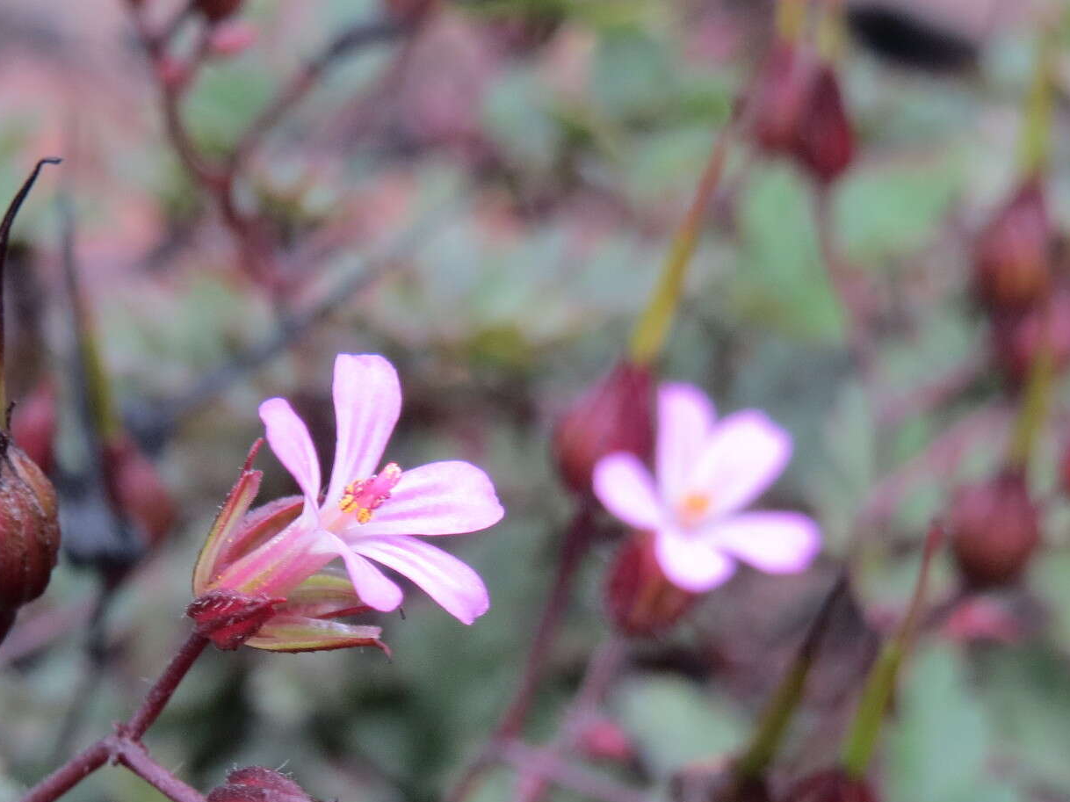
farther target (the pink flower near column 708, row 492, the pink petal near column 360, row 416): the pink flower
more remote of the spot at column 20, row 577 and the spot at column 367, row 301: the spot at column 367, row 301
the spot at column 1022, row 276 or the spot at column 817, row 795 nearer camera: the spot at column 817, row 795
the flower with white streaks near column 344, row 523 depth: 8.5 cm
